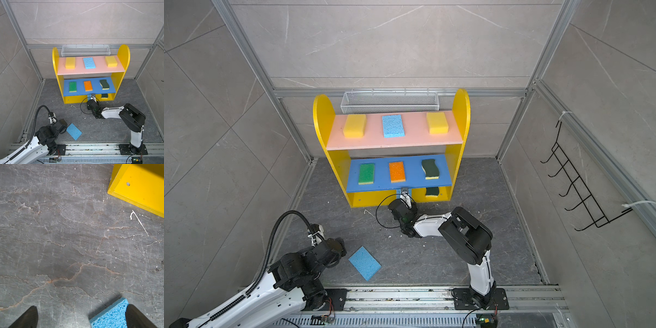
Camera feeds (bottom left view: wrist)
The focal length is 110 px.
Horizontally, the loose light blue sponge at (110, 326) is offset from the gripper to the right.
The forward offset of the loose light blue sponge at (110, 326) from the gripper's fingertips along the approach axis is 46 mm.
